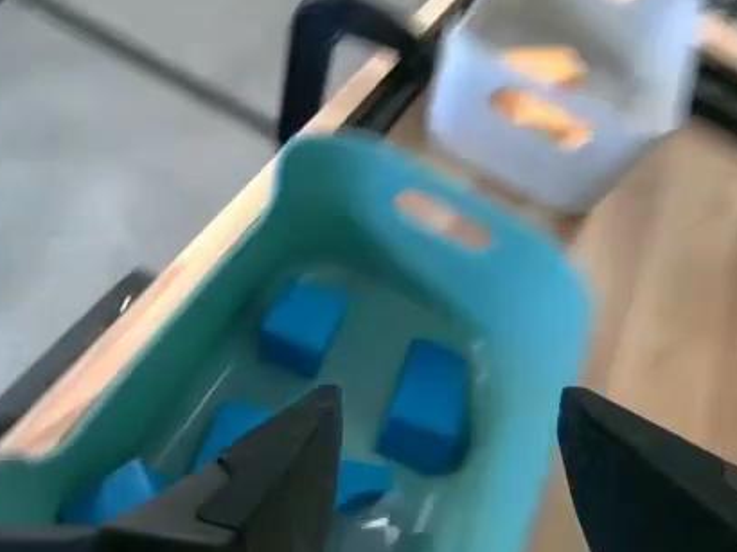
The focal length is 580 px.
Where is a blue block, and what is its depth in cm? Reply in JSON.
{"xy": [423, 441], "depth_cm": 24.9}
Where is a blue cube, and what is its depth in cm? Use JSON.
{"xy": [362, 479], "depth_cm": 22.9}
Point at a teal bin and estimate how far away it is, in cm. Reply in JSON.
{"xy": [453, 276], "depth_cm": 27.9}
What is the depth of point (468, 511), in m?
0.250
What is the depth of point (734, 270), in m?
0.379
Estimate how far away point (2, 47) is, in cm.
141.7
